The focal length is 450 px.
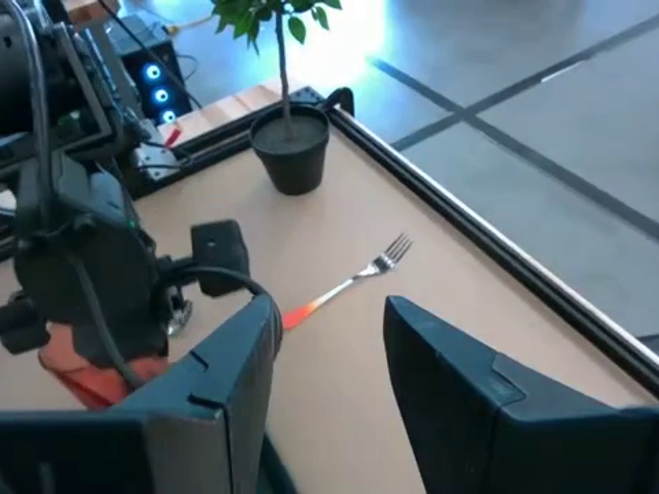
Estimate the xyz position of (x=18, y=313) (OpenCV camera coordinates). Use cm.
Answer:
(-20.7, 4.4, 27.9)

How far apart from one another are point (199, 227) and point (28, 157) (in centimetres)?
13.6

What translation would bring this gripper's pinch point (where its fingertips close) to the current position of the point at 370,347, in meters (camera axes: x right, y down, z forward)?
(0.044, 0.101, 0.422)

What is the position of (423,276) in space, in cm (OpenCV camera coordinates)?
(12.2, 3.9, 59.2)

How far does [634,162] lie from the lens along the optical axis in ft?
6.455

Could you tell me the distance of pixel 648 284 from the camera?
5.162ft

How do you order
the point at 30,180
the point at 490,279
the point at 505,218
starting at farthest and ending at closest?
the point at 505,218 > the point at 490,279 > the point at 30,180

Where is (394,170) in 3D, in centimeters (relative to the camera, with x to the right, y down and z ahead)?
(10.3, -12.2, 72.2)

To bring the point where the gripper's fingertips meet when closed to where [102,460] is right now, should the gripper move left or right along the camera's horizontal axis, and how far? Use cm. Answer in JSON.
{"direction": "left", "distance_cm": 2.1}

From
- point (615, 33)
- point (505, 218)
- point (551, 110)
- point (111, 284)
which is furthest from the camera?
point (615, 33)

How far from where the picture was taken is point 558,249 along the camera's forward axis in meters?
1.702

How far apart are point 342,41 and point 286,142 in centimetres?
261.6

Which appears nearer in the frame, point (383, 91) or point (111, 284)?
point (111, 284)

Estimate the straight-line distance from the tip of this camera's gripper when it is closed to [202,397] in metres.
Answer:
0.054

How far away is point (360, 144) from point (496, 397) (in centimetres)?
74.8

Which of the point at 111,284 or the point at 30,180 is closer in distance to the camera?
the point at 30,180

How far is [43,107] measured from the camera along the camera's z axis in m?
0.197

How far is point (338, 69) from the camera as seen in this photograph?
2.746m

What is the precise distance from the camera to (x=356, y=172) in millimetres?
741

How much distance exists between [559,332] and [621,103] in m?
2.212

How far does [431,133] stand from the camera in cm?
223.7

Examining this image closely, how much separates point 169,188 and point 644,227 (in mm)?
1757

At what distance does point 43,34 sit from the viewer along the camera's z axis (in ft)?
0.712

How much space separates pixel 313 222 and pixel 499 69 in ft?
7.671

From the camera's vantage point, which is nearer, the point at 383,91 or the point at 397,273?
the point at 397,273

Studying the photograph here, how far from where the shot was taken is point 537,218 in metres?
1.807

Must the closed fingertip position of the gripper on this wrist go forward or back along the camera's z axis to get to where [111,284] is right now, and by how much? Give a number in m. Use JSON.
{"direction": "forward", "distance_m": 0.120}
